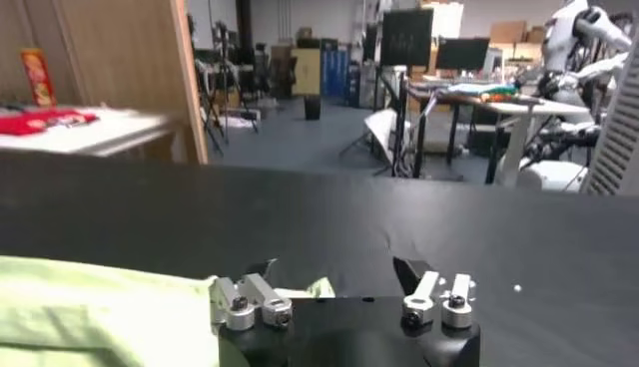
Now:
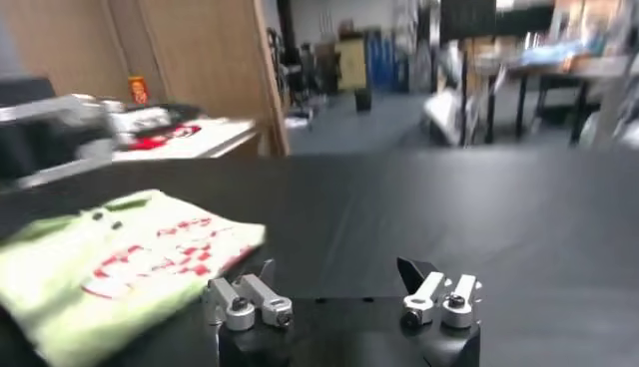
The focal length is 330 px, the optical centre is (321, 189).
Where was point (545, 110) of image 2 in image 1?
[477, 135]
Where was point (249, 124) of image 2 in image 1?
[155, 120]
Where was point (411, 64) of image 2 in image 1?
[362, 79]
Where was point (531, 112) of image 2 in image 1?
[464, 136]
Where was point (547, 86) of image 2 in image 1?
[479, 115]
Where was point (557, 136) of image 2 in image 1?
[481, 161]
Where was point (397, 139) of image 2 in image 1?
[339, 150]
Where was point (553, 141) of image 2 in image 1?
[478, 165]
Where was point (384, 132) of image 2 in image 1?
[328, 142]
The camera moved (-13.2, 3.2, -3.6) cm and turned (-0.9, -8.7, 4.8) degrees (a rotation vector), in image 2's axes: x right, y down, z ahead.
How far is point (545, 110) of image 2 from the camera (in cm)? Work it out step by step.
In image 1: (477, 135)
Lens distortion: small
Corrected for the turn = (477, 135) rotated by (0.9, 8.7, -4.8) degrees = (538, 108)
Disparity in x = 538 - 545 = -7 px, too small to triangulate
Depth ≈ 339.4 cm
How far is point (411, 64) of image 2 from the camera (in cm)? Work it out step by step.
In image 1: (362, 79)
Lens distortion: small
Corrected for the turn = (362, 79) rotated by (0.9, 8.7, -4.8) degrees = (405, 65)
Disparity in x = 405 - 411 = -6 px, too small to triangulate
Depth ≈ 600.8 cm
